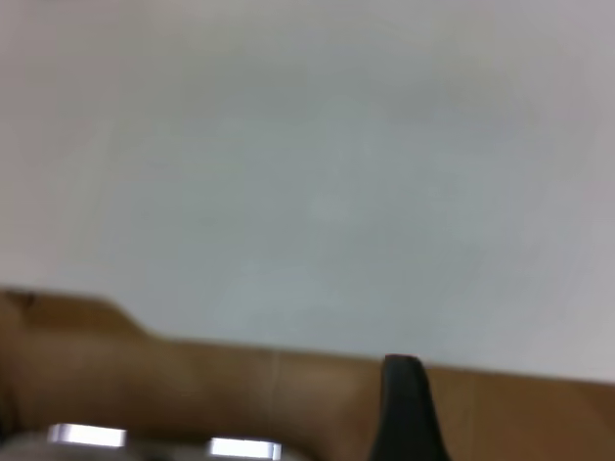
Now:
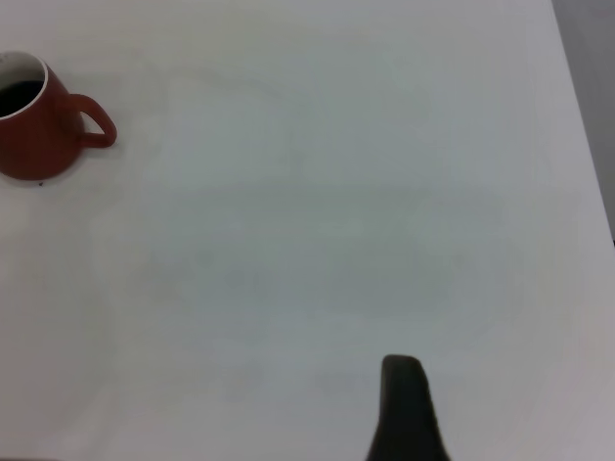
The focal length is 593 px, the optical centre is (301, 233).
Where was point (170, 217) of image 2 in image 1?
[220, 55]
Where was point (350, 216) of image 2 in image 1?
[419, 66]
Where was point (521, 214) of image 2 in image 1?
[614, 76]
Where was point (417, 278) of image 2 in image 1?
[484, 143]
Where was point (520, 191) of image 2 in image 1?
out of view
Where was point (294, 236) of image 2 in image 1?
[354, 86]
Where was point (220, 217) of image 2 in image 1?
[274, 58]
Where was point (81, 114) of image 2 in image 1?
out of view
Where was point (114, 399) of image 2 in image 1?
[165, 246]
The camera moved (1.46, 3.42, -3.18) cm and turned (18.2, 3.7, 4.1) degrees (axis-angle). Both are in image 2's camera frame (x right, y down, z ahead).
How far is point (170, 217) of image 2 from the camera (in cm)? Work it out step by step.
In image 1: (220, 55)
Lens distortion: small
Corrected for the turn = (220, 55) rotated by (-18.2, -3.7, -4.1) degrees = (179, 255)
Disparity in y = 255 − 217 = 38 px
Pixels from centre = 255 − 233 = 22 px
Depth = (focal length × move down − pixels from centre × move ahead) ÷ disparity = (593 × 3.42 − 22 × (-3.18)) ÷ 38 = (2028.06 − (-69.96)) ÷ 38 = 2098.02 ÷ 38 = 55.2 cm
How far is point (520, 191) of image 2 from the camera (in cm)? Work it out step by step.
In image 1: out of view, so can't triangulate
Estimated depth ≈ 56.4 cm
